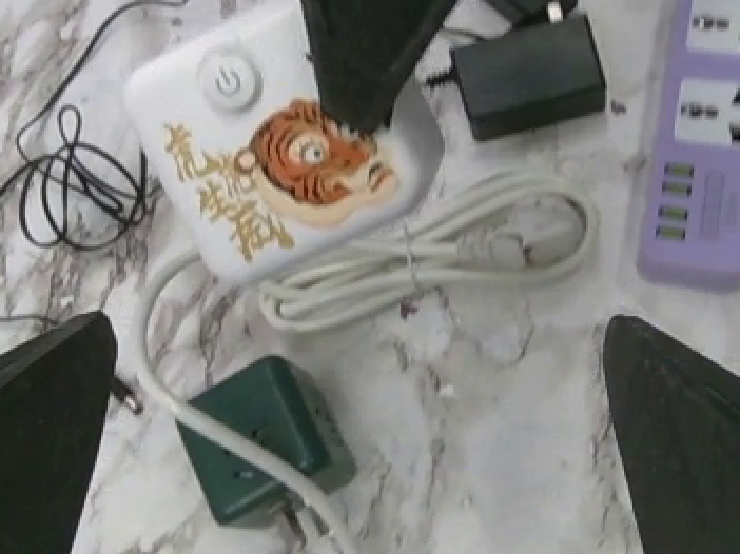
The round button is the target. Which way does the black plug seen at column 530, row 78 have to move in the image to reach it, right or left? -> left
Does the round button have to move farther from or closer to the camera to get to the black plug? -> farther
